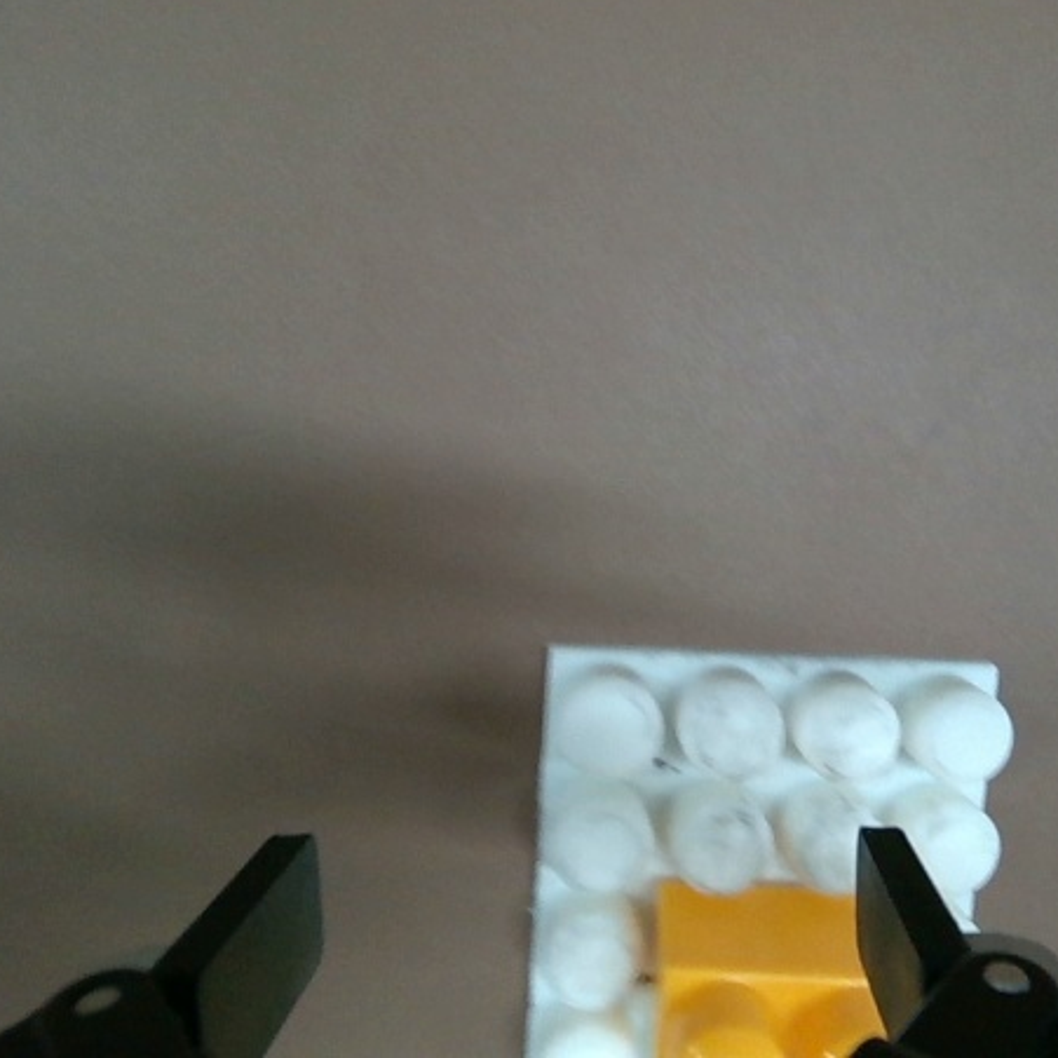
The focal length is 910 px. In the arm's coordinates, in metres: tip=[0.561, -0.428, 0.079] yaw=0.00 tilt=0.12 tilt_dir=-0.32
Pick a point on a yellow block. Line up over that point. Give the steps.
Yellow block: at (758, 955)
Where the gripper would land: (579, 719)
Error right in the image ≈ 0.042 m
Error up in the image ≈ -0.056 m
Image right, in the arm's axes = (cos(yaw), sin(yaw)) = (cos(0.00), sin(0.00)) = (1.000, 0.000)
Image up, in the arm's axes = (-sin(yaw), cos(yaw)) = (0.000, 1.000)
Move = error right * image right + error up * image up = 0.042 * (1.000, 0.000) + (-0.056) * (0.000, 1.000) = (0.042, -0.056) m
Target = tip + move = (0.561, -0.428) + (0.042, -0.056) = (0.603, -0.484) m
Length of the move = sqrt(0.042^2 + (-0.056)^2) = 0.070 m
Lined up before moving (within 0.02 m)? 0.070 >= 0.02, so no
